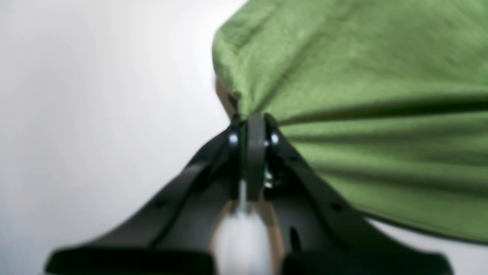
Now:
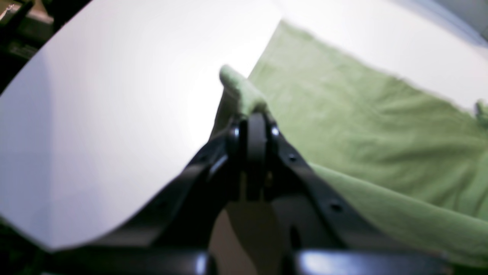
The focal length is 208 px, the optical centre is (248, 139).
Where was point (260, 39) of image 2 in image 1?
out of view
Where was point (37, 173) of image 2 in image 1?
out of view
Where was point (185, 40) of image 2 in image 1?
out of view
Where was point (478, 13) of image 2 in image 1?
out of view
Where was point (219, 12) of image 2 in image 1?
out of view
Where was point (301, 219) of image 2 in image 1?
on the gripper
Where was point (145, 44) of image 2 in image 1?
out of view
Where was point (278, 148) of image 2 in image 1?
on the gripper
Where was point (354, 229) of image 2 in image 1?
on the gripper
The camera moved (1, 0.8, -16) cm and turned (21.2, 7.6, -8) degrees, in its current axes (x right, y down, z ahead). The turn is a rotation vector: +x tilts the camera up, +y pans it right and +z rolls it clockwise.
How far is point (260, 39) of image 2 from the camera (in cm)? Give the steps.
In image 1: out of view, so can't triangulate
Estimated depth ≈ 35.6 cm
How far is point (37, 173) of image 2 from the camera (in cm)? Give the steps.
In image 1: out of view, so can't triangulate
Estimated depth ≈ 22.0 cm
